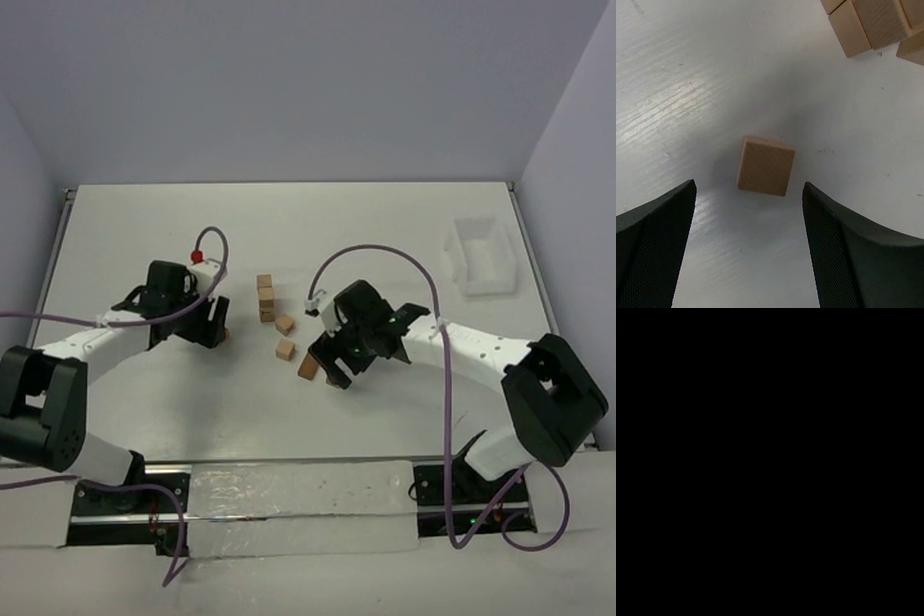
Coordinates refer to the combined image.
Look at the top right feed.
lateral correction for the grouped blocks at column 874, row 22: Right
forward fingertip travel left to the grouped blocks at column 874, row 22: 52 millimeters
